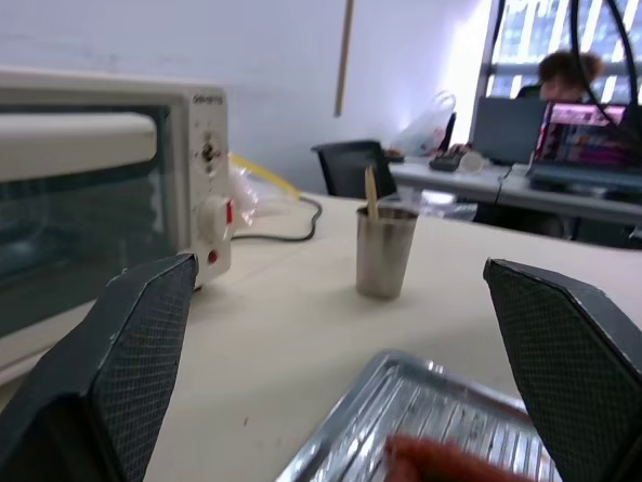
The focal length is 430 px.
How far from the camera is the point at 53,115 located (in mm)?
245

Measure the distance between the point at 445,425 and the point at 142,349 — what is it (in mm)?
244

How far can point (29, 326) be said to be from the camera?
0.254 metres

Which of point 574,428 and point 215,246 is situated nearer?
point 574,428

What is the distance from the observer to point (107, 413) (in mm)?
59

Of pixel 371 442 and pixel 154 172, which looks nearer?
pixel 371 442

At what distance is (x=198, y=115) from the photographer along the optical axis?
34.4 centimetres

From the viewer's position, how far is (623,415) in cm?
6.1

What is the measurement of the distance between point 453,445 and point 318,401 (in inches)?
3.48

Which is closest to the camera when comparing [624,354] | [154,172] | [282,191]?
[624,354]

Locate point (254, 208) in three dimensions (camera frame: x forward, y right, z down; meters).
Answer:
(0.681, -0.105, -0.052)

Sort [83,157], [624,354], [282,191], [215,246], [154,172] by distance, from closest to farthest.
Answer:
[624,354], [83,157], [154,172], [215,246], [282,191]

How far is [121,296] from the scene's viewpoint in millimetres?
71

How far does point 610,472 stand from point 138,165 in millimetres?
324

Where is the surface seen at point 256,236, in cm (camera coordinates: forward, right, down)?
(60.1, -9.2, -0.6)

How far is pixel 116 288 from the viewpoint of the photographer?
73 mm

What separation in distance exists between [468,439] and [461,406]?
0.107 ft

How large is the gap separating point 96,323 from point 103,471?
22 millimetres

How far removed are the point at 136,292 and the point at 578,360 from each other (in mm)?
74

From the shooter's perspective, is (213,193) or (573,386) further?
(213,193)

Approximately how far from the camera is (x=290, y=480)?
0.212 meters

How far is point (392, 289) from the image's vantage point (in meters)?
0.450

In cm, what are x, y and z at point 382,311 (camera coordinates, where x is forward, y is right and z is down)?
(42.0, 6.1, 6.9)
